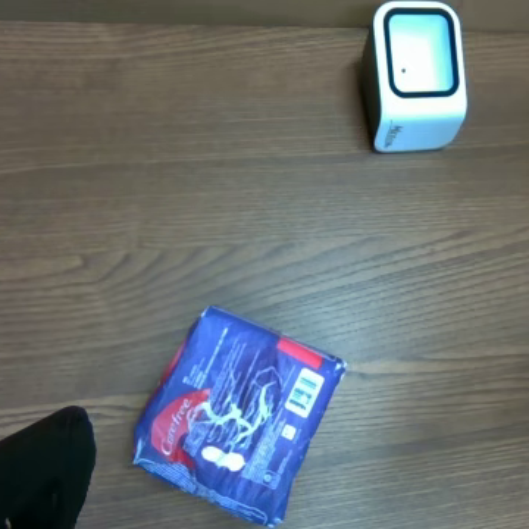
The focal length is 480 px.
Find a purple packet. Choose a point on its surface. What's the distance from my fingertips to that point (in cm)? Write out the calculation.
Where the fingertips would meet: pixel (331, 434), depth ~ 9.5 cm
Purple packet: pixel (237, 404), depth ~ 34.4 cm
Forward = object depth - fingertip depth = 34.4 - 9.5 = 24.9 cm
Right of the fingertips ~ -7.0 cm
Down from the fingertips ~ 6.6 cm
Total distance = sqrt(forward**2 + right**2 + down**2) = sqrt(24.9**2 + (-7.0)**2 + 6.6**2) = 26.7 cm
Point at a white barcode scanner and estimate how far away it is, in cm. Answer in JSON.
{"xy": [413, 53], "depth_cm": 44.9}
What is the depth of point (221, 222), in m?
0.45
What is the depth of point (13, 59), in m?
0.46
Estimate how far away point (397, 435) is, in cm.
41.8
